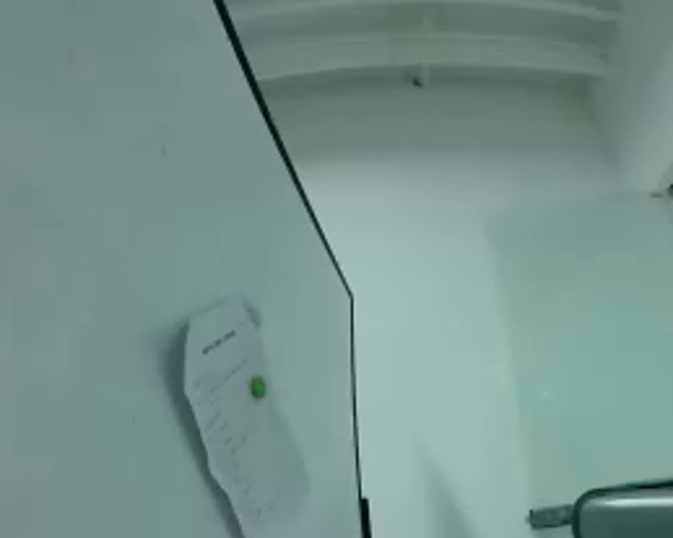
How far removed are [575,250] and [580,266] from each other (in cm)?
8.3

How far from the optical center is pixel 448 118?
231.2 centimetres

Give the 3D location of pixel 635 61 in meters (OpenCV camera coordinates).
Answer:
(1.390, -1.218, 1.687)

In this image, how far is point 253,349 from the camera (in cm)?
54.1

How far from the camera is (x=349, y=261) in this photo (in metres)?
1.874

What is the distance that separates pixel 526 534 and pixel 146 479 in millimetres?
1362

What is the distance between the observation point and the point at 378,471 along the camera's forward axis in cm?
133.1

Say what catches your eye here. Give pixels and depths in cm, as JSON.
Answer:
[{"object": "paper", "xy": [242, 424], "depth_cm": 46.3}]

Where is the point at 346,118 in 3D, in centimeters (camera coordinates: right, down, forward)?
(3.3, -88.3, 244.4)

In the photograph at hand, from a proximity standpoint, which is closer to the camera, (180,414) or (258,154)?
(180,414)

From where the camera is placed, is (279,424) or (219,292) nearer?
(219,292)

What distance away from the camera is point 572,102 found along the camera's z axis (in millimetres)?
2260

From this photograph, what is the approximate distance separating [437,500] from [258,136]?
126.0cm

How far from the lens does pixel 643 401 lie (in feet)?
3.609

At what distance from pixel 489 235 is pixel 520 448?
972 millimetres

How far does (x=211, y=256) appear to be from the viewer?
0.485m

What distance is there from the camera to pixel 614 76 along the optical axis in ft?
6.282
